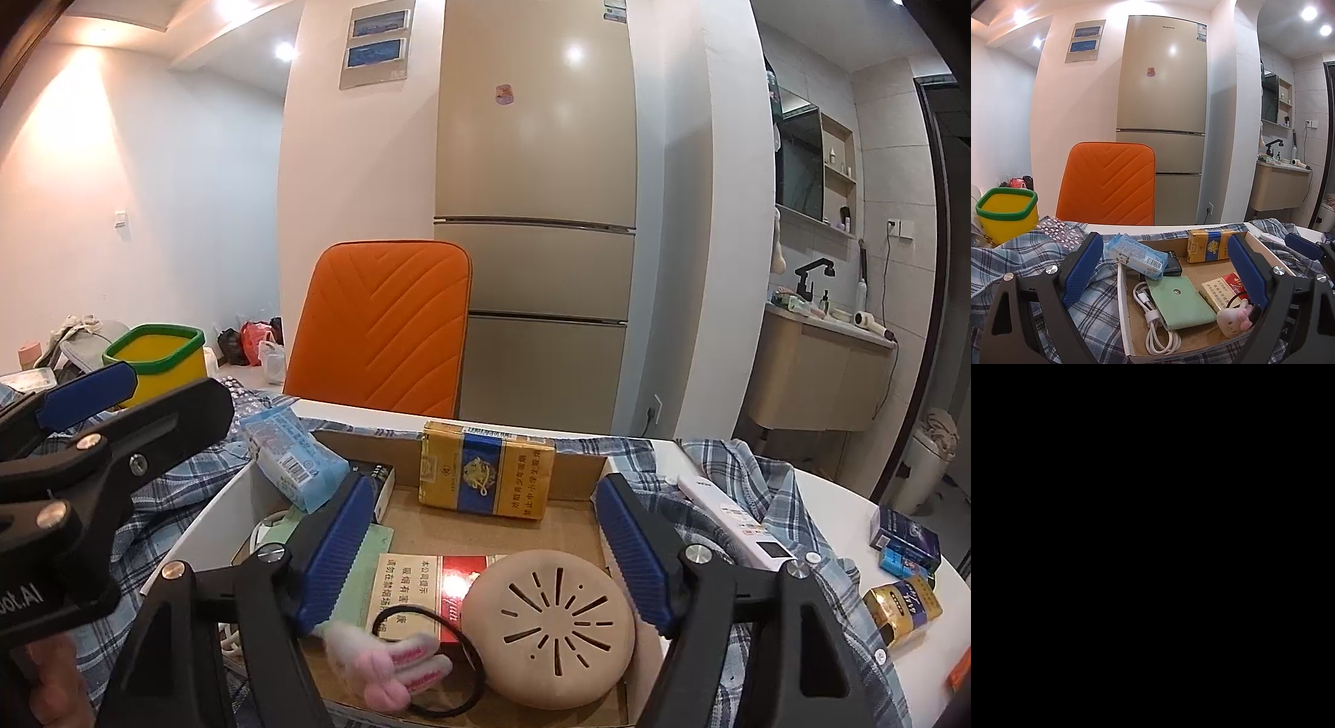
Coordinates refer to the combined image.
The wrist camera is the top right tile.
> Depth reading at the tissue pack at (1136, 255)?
20.4 cm
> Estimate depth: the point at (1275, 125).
148.2 cm
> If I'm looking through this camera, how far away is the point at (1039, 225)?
26.8 cm
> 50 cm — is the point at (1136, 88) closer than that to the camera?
no
